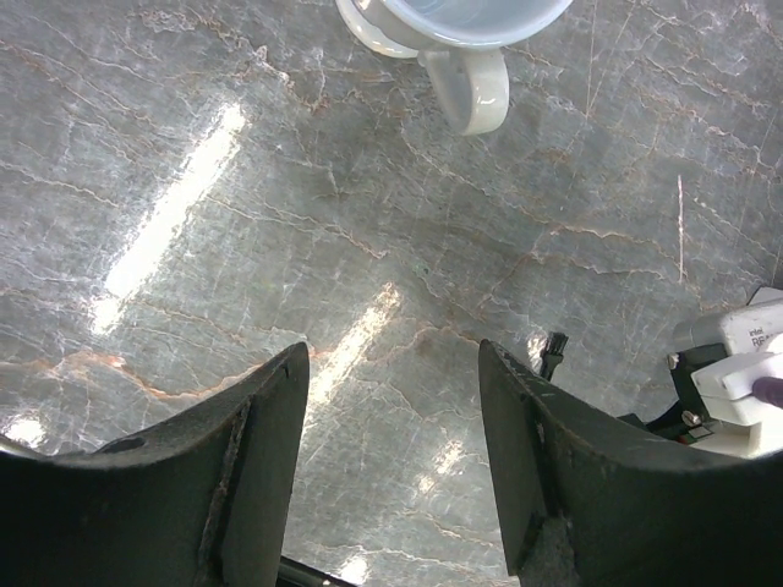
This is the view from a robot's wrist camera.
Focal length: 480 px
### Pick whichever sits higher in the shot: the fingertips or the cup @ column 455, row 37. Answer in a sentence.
The cup @ column 455, row 37 is higher in the shot.

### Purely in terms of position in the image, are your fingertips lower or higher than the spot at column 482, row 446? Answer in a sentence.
The fingertips are higher in the image.

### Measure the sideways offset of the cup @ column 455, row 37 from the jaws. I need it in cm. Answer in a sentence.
The lateral offset of the cup @ column 455, row 37 from the gripper fingertips is 1.9 cm to the right.

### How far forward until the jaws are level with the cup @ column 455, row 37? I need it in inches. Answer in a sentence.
Counting only the direction the gripper points, the cup @ column 455, row 37 is ahead of the jaw tips by 2.8 in.

